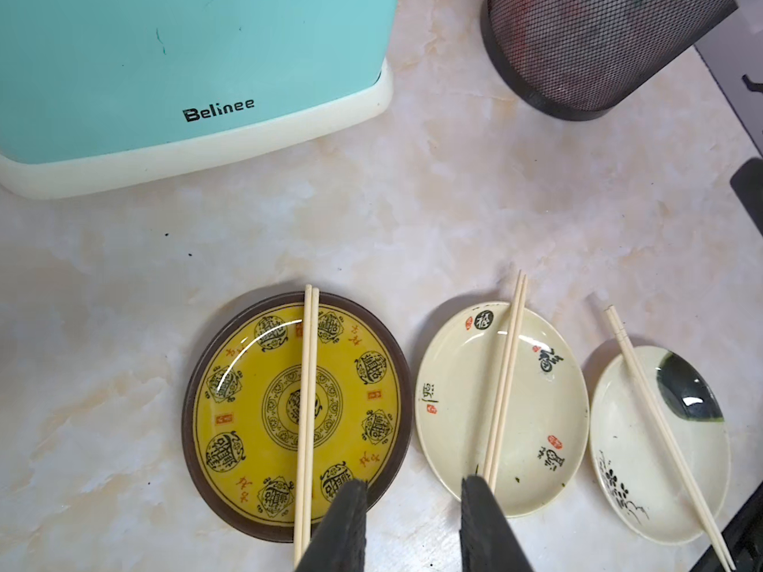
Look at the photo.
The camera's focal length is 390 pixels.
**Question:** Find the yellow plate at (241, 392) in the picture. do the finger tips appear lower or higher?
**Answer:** The finger tips are lower in the picture.

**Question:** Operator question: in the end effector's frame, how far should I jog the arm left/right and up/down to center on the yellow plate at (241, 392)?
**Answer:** The gripper should go 11.5 cm left and 9.4 cm down.

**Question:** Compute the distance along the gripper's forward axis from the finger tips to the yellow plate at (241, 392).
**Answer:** Around 14.2 cm to go.

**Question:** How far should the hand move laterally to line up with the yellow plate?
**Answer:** 11.5 cm left, roughly.

